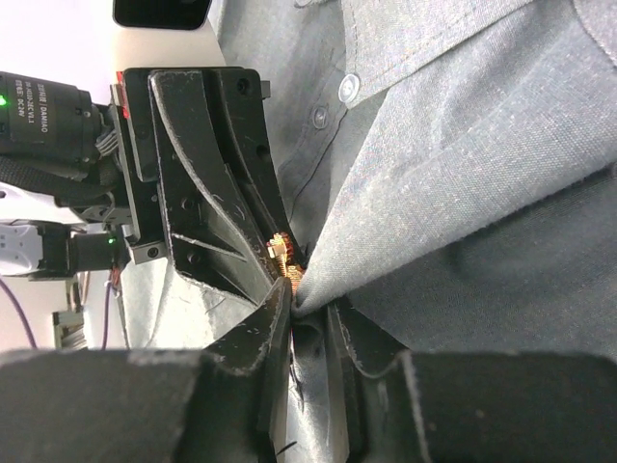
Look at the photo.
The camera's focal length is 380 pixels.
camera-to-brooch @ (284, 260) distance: 15.4 cm
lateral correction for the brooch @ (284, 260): Left by 0.9 cm
